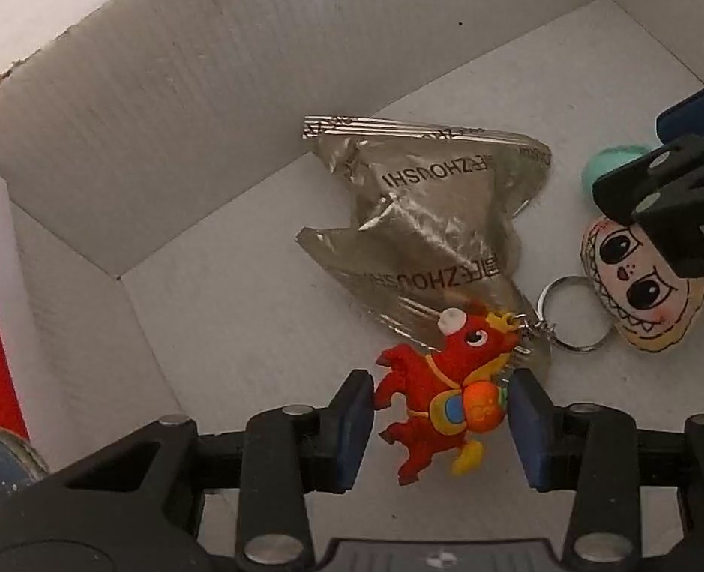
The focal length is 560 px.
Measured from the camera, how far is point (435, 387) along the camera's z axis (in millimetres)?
152

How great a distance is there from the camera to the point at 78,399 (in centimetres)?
13.5

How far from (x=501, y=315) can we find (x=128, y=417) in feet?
0.388

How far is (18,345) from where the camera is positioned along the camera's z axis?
120 mm

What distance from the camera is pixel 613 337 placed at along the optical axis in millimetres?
186

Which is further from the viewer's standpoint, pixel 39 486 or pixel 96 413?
pixel 96 413

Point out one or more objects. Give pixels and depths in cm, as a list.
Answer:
- red dragon keychain (446, 399): 14.9 cm

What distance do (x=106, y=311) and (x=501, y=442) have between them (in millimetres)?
148

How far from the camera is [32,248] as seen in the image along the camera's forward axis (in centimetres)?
15.9

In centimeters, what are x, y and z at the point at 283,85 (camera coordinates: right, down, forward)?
(-2.7, -7.3, 19.6)

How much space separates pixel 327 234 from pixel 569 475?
0.112m

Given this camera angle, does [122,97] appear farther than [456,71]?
No

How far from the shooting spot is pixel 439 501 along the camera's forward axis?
0.585 ft

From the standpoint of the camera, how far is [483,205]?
6.88 inches

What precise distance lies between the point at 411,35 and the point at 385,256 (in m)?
0.097

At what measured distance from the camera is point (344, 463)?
108mm

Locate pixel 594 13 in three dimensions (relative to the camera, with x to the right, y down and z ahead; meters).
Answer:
(0.117, -0.135, 0.235)

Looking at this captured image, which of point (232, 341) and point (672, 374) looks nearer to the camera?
point (672, 374)
